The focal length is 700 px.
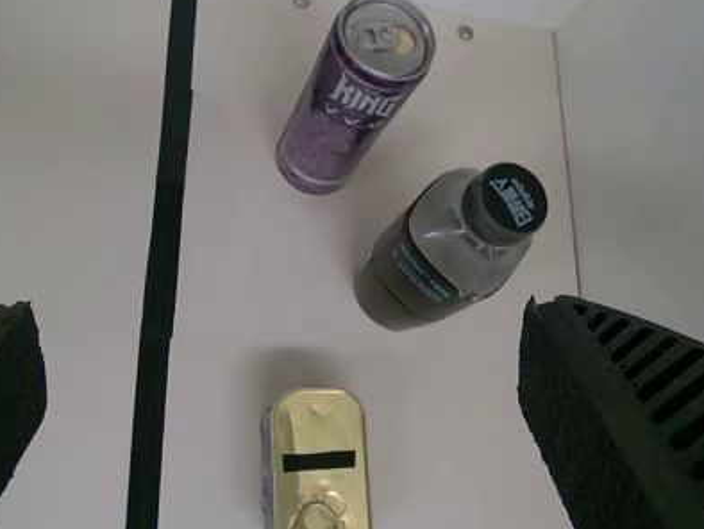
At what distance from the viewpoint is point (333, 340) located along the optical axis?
0.47 metres

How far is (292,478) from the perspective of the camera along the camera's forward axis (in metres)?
0.39

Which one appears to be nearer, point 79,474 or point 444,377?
point 79,474

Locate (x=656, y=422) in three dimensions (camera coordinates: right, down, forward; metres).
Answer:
(0.036, 0.019, 0.083)

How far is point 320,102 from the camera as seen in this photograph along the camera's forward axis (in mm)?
405

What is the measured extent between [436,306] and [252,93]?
0.22 m

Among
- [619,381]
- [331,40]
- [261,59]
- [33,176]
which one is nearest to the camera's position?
[619,381]

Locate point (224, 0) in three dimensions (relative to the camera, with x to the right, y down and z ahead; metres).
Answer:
(-0.096, -0.198, 0.525)

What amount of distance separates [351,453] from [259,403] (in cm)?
7.2

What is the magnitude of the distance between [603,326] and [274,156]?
0.42 metres

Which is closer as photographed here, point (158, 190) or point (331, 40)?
point (331, 40)

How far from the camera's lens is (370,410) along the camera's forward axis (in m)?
0.46

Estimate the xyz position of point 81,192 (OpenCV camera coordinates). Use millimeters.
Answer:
(-175, -47, 448)

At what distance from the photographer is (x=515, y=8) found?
23.23 inches

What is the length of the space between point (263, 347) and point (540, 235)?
237 mm

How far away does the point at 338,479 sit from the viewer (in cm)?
39.9

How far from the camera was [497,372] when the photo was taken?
50.2 cm

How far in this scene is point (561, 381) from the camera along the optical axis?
98 millimetres

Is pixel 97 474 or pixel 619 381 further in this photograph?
pixel 97 474

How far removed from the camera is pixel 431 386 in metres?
0.48

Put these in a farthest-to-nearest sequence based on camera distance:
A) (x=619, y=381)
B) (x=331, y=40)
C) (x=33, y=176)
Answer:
(x=33, y=176)
(x=331, y=40)
(x=619, y=381)

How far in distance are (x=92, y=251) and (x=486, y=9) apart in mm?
376

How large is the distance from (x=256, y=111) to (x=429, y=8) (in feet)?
0.61
